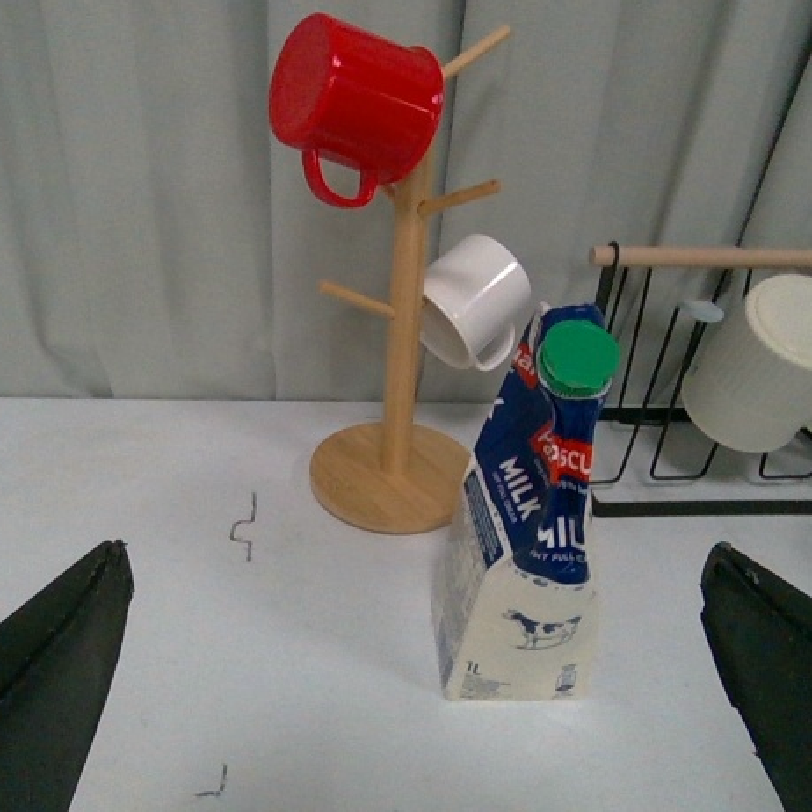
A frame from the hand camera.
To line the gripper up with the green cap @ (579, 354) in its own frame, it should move 3.5 inches right and 2.2 inches down.
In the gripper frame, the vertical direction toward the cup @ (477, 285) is down.
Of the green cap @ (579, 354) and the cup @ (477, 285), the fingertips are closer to the green cap.
